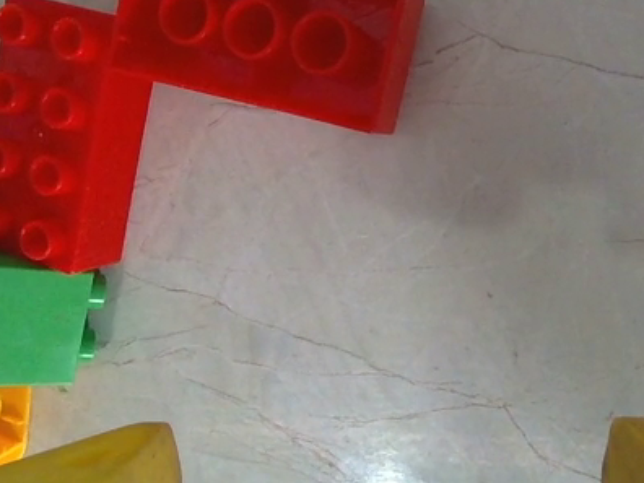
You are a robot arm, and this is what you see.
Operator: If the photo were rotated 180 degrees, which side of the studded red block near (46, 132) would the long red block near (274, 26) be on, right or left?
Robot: Left.
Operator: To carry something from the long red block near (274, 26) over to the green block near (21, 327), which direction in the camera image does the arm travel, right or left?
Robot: Left.
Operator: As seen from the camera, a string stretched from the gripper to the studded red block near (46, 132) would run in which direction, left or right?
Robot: Left.
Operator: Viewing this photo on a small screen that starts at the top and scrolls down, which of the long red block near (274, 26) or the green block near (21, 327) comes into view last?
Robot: The green block.
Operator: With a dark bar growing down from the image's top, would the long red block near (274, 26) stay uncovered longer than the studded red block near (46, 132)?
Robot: No.
